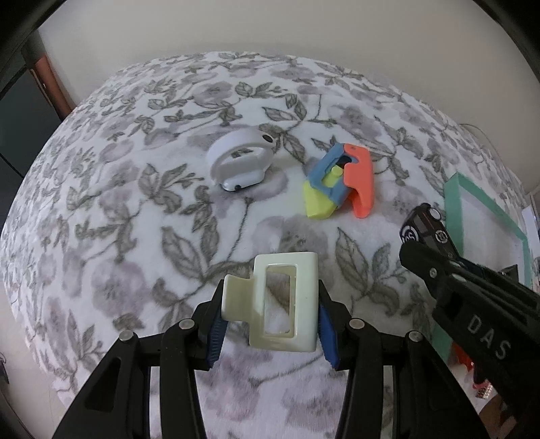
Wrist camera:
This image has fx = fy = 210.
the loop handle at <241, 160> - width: 5.8 centimeters
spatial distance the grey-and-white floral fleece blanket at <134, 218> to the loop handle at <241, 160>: 12.0 centimeters
